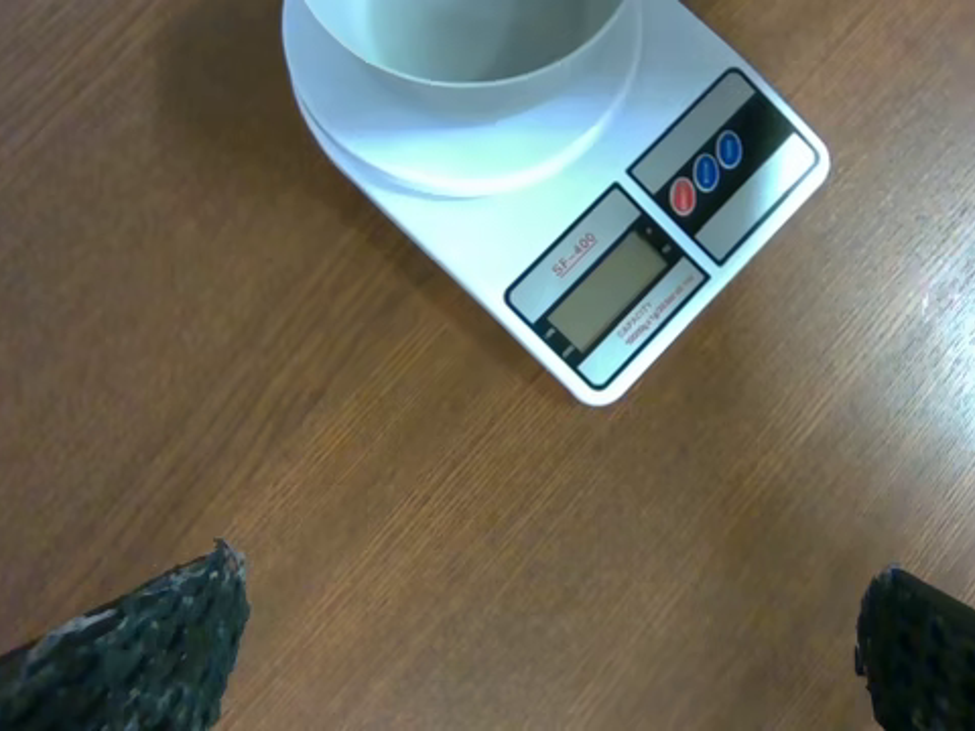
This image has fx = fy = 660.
<question>Is the scale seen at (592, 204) within a radius of 0.4 m around the gripper fingertips? Reply YES or NO.</question>
<answer>YES</answer>
